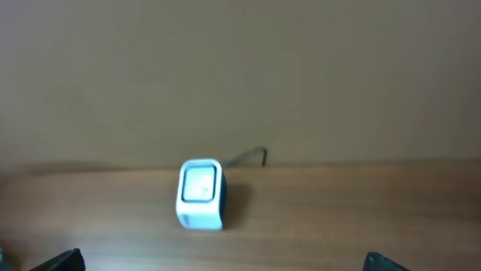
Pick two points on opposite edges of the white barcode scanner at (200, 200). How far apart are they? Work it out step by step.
True size: about 14.3 cm
Opposite edges: (198, 229), (204, 159)
Size in pixels = sqrt((204 - 198)^2 + (229 - 159)^2) = 70 px
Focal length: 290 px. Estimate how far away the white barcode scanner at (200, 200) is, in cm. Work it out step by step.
Distance = focal length * true size / size in pixels = 290 * 14.3 / 70 = 59.2 cm
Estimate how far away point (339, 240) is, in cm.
51.0
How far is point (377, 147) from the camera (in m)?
0.579
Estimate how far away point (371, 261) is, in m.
0.089
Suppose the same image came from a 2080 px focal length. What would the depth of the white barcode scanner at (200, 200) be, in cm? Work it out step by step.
Distance = focal length * true size / size in pixels = 2080 * 14.3 / 70 = 424.9 cm
